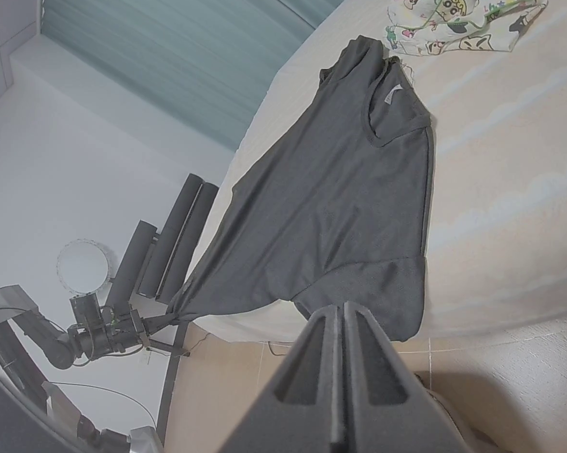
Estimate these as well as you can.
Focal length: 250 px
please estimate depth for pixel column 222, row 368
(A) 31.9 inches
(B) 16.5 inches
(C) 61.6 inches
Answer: C
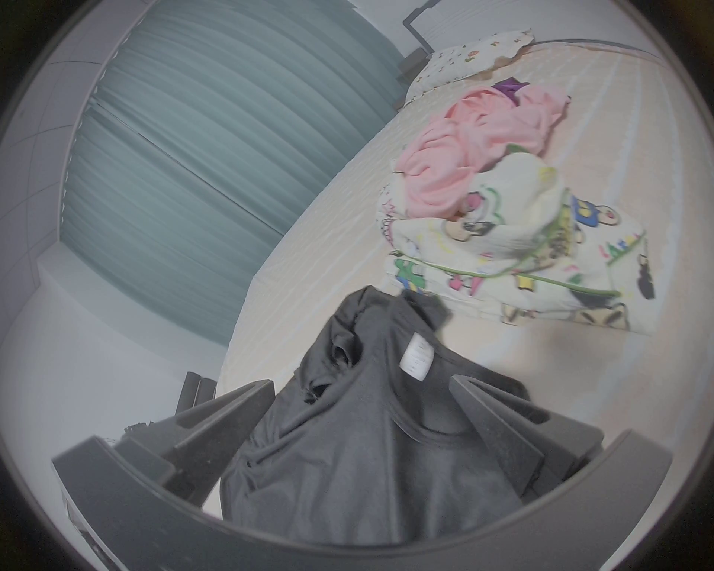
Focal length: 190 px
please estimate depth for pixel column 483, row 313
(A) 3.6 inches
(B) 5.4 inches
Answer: B
